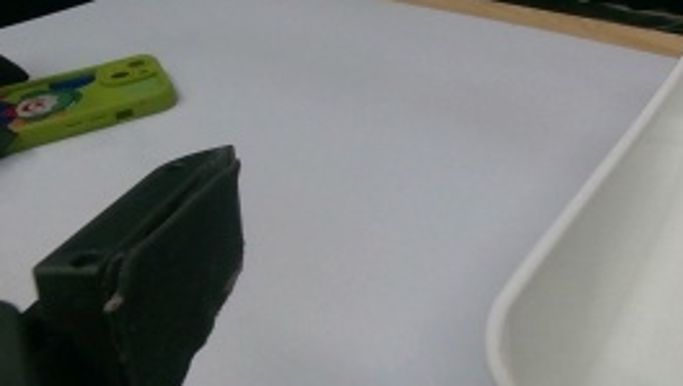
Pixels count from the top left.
The distance from the camera to the surface at <482, 146> exceeds that to the surface at <254, 335> by 0.082 m.
The distance from the camera to the surface at <327, 117> exceeds that to the surface at <420, 182> by 0.064 m.
The picture puts the surface at <81, 185> at a depth of 0.323 m.
Seen from the camera, the surface at <464, 172> lies at a depth of 0.291 m.
The surface at <270, 151> is at a depth of 0.329 m.
